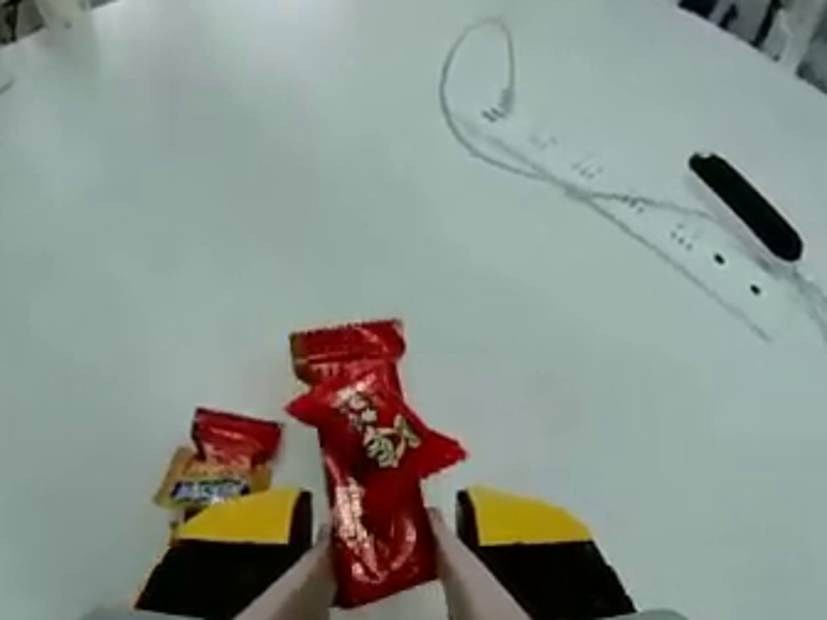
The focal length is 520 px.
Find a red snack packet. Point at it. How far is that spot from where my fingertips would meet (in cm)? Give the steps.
Where the fingertips would meet: pixel (428, 461), depth ≈ 12.8 cm
Red snack packet: pixel (318, 353), depth ≈ 15.6 cm
Forward = object depth − fingertip depth = 15.6 − 12.8 = 2.8 cm
Right of the fingertips ≈ -3.1 cm
Down from the fingertips ≈ -2.4 cm
Total distance = √(forward² + right² + down²) = √(2.8² + (-3.1)² + (-2.4)²) = 4.8 cm
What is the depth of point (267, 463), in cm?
18.6
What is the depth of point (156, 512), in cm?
17.6
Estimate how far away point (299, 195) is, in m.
0.306
